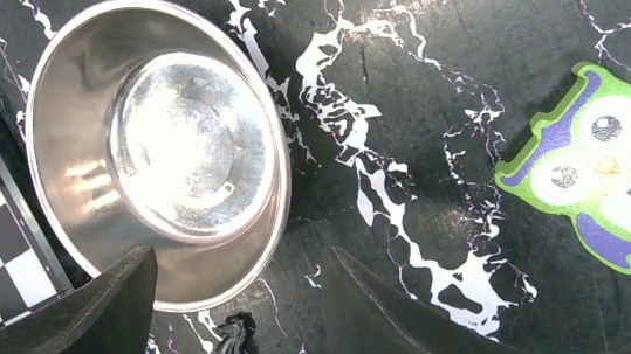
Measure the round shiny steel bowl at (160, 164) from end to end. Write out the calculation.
Real size ~ 13.5 cm
Endpoints: (115, 0), (200, 309)
Apparent size = sqrt((200 - 115)**2 + (309 - 0)**2) = 320 px
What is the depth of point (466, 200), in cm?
20.2
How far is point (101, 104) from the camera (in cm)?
25.9
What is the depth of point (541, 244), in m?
0.19
